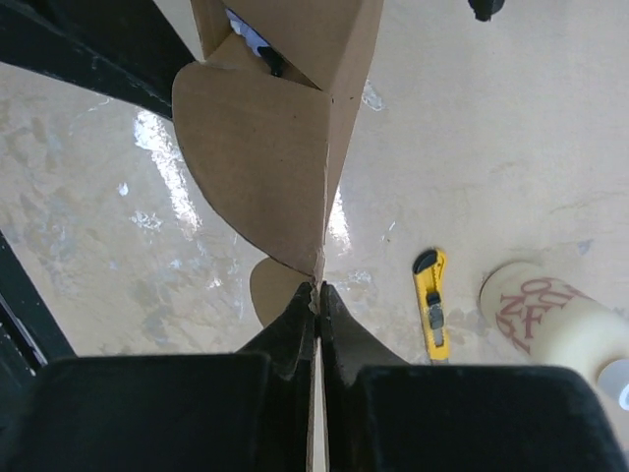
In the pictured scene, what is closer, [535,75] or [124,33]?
[124,33]

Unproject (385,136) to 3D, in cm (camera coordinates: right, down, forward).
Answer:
(5.5, -9.2, 33.5)

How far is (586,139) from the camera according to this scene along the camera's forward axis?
1.184ft

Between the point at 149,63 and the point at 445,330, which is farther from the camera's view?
the point at 445,330

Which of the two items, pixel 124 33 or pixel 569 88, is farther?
pixel 569 88

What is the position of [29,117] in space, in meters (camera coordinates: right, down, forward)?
(-0.224, -0.095, 0.293)

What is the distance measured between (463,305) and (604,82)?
0.244 m

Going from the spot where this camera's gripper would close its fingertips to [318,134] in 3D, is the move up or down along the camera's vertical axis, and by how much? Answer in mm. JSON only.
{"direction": "up", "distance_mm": 46}

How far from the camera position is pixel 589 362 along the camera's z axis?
0.287 meters

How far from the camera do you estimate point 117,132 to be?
30.5cm

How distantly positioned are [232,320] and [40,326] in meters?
0.174

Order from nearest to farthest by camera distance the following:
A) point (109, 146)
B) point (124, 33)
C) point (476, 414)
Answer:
1. point (476, 414)
2. point (124, 33)
3. point (109, 146)

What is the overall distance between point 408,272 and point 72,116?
320 mm

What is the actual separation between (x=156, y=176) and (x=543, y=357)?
349 mm

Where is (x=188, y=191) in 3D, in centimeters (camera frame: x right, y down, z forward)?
(-11.4, -4.3, 32.8)

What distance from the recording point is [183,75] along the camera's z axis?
3.66 inches

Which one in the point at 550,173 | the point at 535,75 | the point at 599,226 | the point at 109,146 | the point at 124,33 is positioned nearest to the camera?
the point at 124,33

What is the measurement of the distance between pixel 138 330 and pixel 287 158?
33.5 cm

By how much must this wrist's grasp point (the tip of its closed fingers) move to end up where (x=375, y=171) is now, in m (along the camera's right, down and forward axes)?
(0.049, -0.081, 0.195)

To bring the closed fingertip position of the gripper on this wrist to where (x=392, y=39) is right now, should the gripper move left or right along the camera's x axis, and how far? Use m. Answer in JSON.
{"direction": "right", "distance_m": 0.058}

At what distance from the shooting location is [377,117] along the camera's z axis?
0.328m

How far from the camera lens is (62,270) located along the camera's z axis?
0.338 metres

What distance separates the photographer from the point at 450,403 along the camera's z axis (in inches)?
1.26

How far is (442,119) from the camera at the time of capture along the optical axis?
33.6cm

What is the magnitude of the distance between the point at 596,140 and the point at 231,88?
39.3 cm

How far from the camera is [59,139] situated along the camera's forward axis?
11.84 inches

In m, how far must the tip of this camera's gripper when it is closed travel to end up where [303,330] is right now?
0.056
